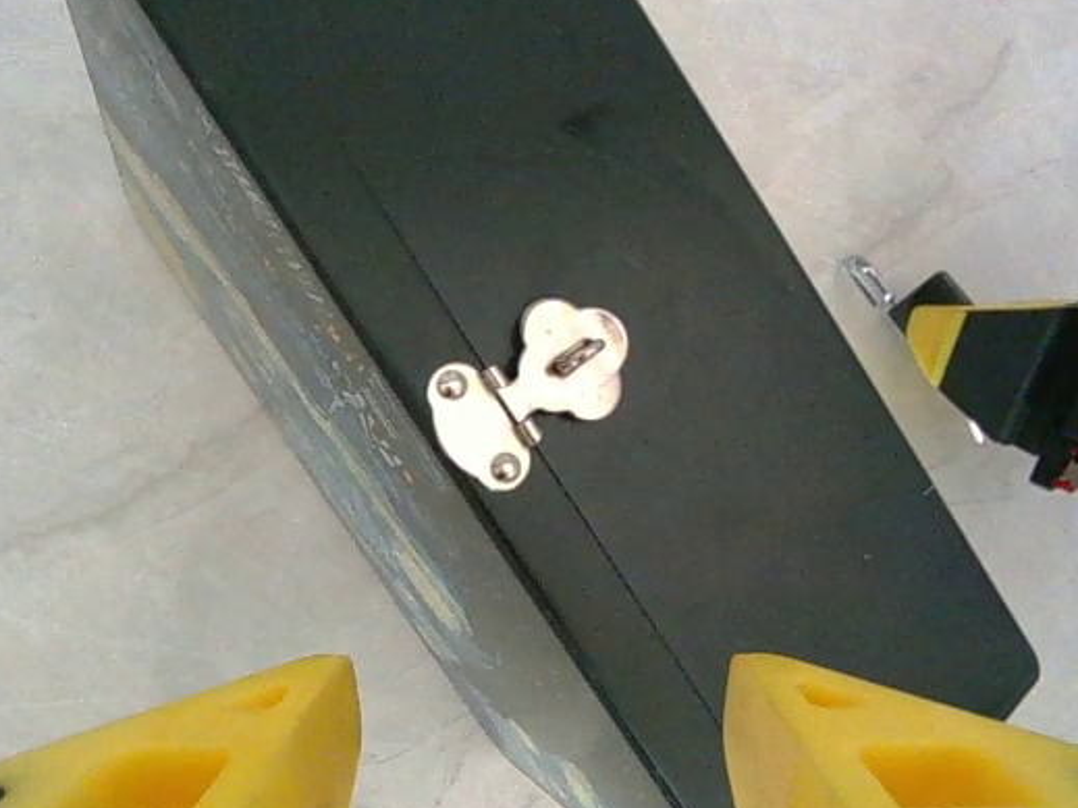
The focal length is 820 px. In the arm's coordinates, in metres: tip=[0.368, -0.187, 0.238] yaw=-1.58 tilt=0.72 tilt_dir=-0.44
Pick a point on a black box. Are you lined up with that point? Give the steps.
Black box: pixel (507, 138)
Going straight down, the gripper lands at: (332, 591)
Offset right in the picture ≈ 0.007 m
Offset up in the picture ≈ 0.087 m
Picture right, in the arm's axes = (cos(yaw), sin(yaw)) = (cos(-1.58), sin(-1.58)) = (-0.009, -1.000)
Picture up, in the arm's axes = (-sin(yaw), cos(yaw)) = (1.000, -0.009)
Move = offset right × picture right + offset up × picture up = 0.007 × (-0.009, -1.000) + 0.087 × (1.000, -0.009) = (0.087, -0.008) m
Target = tip + move = (0.368, -0.187) + (0.087, -0.008) = (0.455, -0.195) m
Length of the move = √(0.087² + (-0.008)²) = 0.087 m
Lined up (within 0.02 m)? 0.087 ≥ 0.02, so no
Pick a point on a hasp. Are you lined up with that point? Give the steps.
Hasp: pixel (532, 387)
Going straight down, the gripper lands at: (332, 591)
Offset right in the picture ≈ 0.011 m
Offset up in the picture ≈ 0.042 m
Picture right, in the arm's axes = (cos(yaw), sin(yaw)) = (cos(-1.58), sin(-1.58)) = (-0.009, -1.000)
Picture up, in the arm's axes = (-sin(yaw), cos(yaw)) = (1.000, -0.009)
Move = offset right × picture right + offset up × picture up = 0.011 × (-0.009, -1.000) + 0.042 × (1.000, -0.009) = (0.042, -0.011) m
Target = tip + move = (0.368, -0.187) + (0.042, -0.011) = (0.410, -0.198) m
Length of the move = √(0.042² + (-0.011)²) = 0.043 m
Lined up (within 0.02 m)? 0.043 ≥ 0.02, so no
